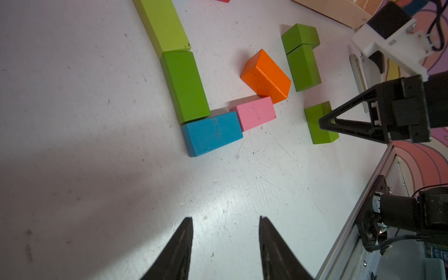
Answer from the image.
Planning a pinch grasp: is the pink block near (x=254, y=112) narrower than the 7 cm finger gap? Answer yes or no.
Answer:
Yes.
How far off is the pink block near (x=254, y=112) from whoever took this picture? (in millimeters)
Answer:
184 mm.
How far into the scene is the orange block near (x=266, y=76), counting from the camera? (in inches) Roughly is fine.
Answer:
7 in.
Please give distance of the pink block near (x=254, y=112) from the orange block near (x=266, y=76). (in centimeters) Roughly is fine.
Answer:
4 cm.
